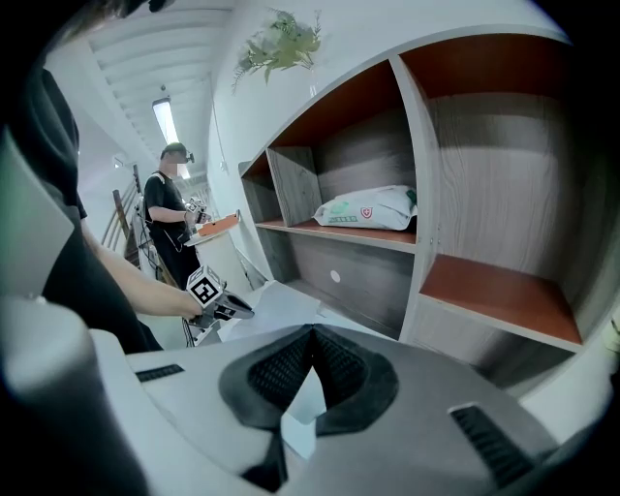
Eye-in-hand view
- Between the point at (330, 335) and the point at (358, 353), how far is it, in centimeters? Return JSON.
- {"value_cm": 2.4}
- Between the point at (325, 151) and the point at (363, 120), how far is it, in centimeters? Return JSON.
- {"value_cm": 12.7}
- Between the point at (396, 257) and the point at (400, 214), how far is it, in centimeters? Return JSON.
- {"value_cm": 16.9}
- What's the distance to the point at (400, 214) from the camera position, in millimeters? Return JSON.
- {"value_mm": 170}
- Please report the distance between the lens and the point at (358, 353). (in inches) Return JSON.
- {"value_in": 2.4}
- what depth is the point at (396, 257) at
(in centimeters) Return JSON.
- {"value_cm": 30.6}
